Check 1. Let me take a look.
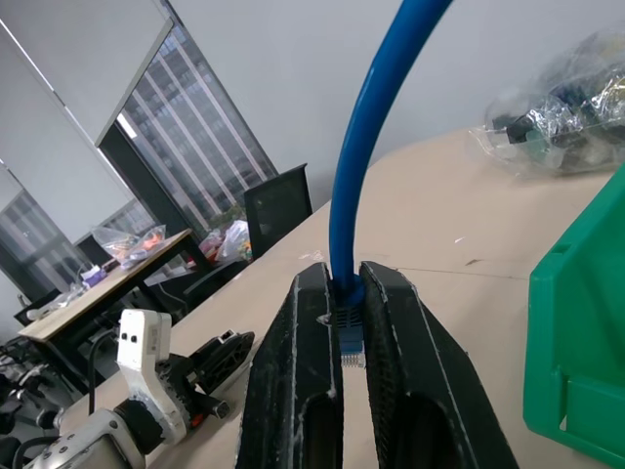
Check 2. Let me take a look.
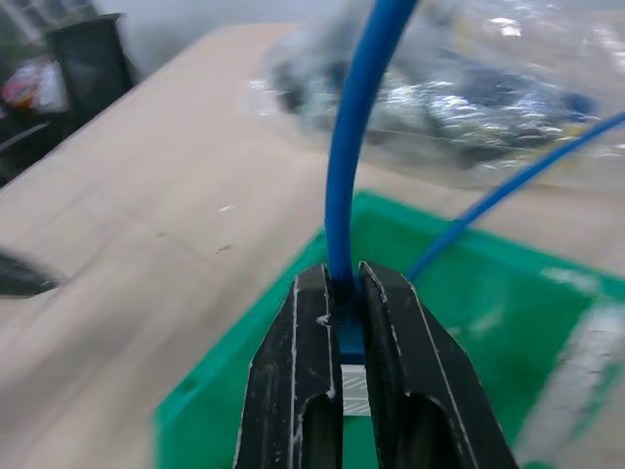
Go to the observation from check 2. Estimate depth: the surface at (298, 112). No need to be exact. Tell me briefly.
0.39 m, roughly.

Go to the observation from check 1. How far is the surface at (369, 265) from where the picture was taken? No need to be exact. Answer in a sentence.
The camera is 0.09 m from the surface at (369, 265).

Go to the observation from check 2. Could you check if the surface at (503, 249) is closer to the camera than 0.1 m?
no

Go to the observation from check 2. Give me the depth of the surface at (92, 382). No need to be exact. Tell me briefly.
Maybe 0.28 m.

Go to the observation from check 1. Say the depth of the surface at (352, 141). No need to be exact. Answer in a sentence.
It's about 0.07 m away.

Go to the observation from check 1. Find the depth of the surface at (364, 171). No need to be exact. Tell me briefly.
About 0.07 m from the camera.

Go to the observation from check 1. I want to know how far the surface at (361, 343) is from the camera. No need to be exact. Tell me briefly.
0.09 m or so.

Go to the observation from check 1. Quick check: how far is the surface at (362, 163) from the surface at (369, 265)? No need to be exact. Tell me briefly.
roughly 0.03 m

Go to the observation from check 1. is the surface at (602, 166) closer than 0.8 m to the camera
yes

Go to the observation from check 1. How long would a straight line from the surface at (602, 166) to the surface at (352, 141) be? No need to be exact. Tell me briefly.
Close to 0.36 m.

